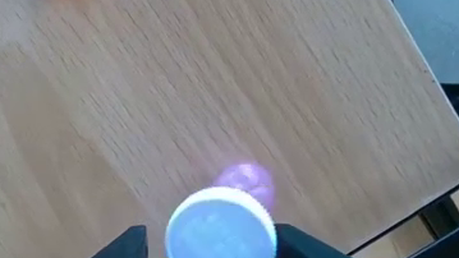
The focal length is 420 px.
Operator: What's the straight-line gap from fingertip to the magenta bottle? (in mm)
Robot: 15 mm
